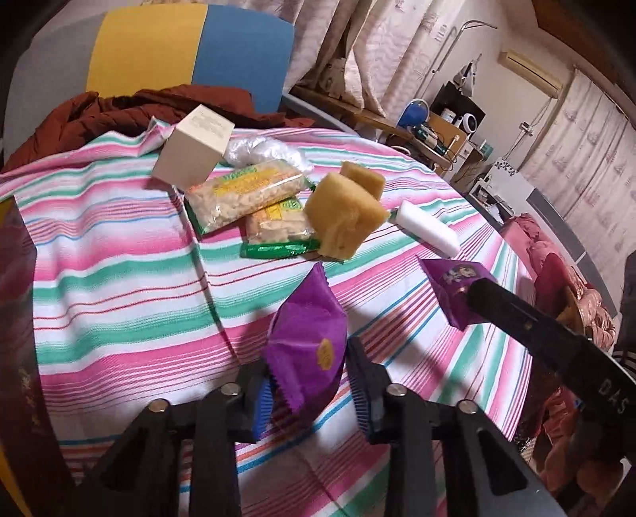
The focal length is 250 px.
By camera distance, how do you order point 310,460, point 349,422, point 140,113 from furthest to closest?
1. point 140,113
2. point 349,422
3. point 310,460

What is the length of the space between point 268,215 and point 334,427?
153 mm

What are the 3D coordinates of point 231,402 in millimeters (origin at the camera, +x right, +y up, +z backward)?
(-27, -42, -71)

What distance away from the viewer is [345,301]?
17.5 centimetres

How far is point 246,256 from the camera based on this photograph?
16.9 centimetres

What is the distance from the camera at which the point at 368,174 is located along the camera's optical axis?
23.3 centimetres

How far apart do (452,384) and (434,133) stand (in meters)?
2.07

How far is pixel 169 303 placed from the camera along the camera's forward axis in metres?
0.12

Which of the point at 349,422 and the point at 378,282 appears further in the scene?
the point at 378,282

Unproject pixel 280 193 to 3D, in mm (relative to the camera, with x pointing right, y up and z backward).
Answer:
(-25, 66, -185)

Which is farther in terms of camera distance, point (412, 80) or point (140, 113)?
point (412, 80)

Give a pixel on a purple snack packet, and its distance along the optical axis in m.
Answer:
(308, 338), 0.100 m

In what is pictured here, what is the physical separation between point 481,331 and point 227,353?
0.807 ft

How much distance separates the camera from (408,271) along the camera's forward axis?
0.768 ft

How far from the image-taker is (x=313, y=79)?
955mm

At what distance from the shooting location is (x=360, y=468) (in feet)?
0.32

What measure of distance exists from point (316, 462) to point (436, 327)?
151 millimetres

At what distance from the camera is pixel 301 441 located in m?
0.10
